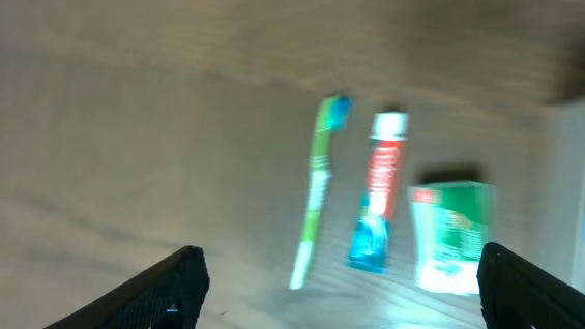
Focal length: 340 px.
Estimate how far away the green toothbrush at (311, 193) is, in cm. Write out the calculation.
Physical size ~ 18.3 cm
Opposite edges: (290, 277), (337, 95)
Apparent size = sqrt((337 - 290)**2 + (277 - 95)**2) = 188 px
Distance = focal length * physical size / apparent size = 340 * 18.3 / 188 = 33.1 cm
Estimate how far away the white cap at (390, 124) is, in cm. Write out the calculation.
Physical size ~ 2.3 cm
Opposite edges: (390, 112), (390, 139)
Apparent size = 139 - 112 = 27 px
Distance = focal length * physical size / apparent size = 340 * 2.3 / 27 = 29.0 cm
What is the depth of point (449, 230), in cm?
26.8
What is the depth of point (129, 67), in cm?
37.2
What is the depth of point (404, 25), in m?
0.303
